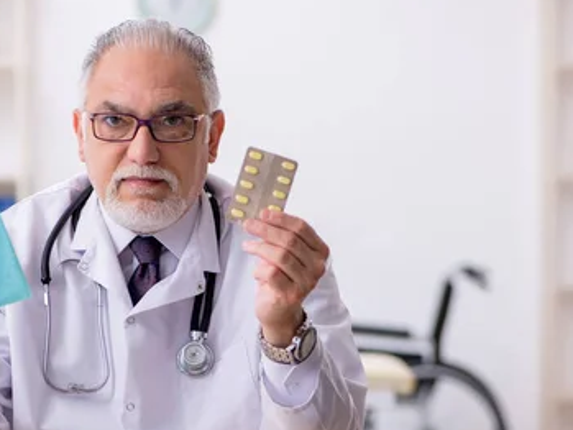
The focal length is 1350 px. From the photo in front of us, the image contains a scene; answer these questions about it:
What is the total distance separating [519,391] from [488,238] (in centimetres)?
65

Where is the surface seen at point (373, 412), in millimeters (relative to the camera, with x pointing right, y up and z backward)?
(332, -758, -5191)

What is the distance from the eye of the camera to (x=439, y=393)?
5676 mm

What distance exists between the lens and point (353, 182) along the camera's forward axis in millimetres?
5565

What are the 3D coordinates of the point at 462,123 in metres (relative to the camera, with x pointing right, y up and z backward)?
(0.72, 0.38, -5.60)

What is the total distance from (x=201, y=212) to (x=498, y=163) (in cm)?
367

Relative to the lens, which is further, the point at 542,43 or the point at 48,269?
the point at 542,43

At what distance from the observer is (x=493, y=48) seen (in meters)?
5.61

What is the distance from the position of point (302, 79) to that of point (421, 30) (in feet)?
1.73

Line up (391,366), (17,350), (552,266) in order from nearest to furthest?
(17,350) < (391,366) < (552,266)

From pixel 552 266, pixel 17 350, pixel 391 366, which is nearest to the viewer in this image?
pixel 17 350

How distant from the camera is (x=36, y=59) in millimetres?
5500

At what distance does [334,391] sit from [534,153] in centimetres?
396

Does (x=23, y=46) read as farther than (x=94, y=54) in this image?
Yes

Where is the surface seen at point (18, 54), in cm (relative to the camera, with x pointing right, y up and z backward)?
(-105, 63, -526)

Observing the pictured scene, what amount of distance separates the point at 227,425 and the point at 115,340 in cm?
21

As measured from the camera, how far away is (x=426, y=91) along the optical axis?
5585mm

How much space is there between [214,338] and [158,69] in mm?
414

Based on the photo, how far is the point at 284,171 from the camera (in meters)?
1.60

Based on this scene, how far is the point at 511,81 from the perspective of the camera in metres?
5.62

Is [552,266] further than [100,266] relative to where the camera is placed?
Yes

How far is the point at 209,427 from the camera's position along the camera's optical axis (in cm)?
191

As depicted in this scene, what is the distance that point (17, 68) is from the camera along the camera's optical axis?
5.24 m
